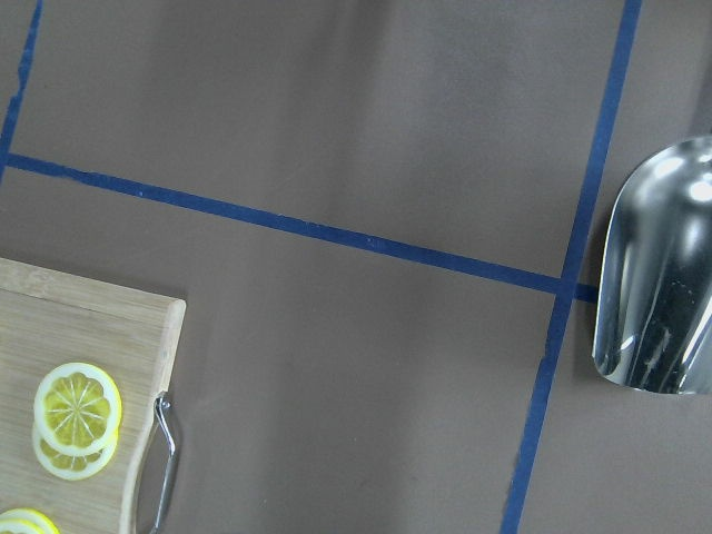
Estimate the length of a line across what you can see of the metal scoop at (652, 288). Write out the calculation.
Actual size ~ 13.2 cm
Edge pixels: (652, 156), (652, 391)
Apparent size = 391 - 156 = 235 px
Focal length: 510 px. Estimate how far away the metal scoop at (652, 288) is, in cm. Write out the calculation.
Distance = focal length * actual size / apparent size = 510 * 13.2 / 235 = 28.6 cm
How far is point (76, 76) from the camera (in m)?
0.365
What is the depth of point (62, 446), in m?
0.327
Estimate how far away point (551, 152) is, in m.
0.322
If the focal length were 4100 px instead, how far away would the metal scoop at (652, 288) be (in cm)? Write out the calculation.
Distance = focal length * actual size / apparent size = 4100 * 13.2 / 235 = 230.3 cm
